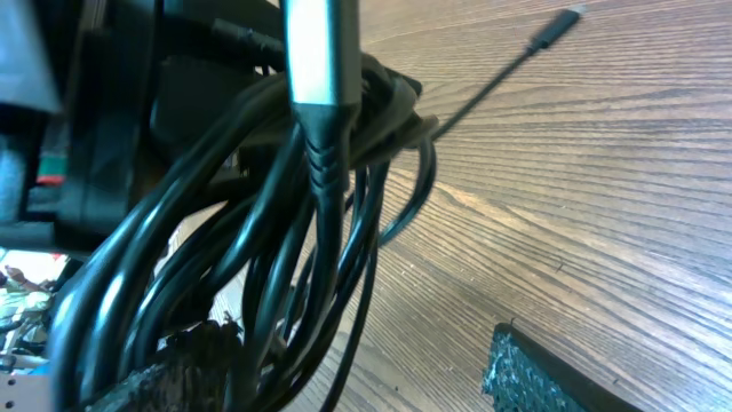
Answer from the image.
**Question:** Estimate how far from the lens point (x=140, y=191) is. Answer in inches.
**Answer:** around 3.3 inches

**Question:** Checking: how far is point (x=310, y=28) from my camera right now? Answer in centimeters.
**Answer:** around 6.2 centimeters

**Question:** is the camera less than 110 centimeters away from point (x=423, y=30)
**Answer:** yes

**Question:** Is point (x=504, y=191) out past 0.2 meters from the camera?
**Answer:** yes

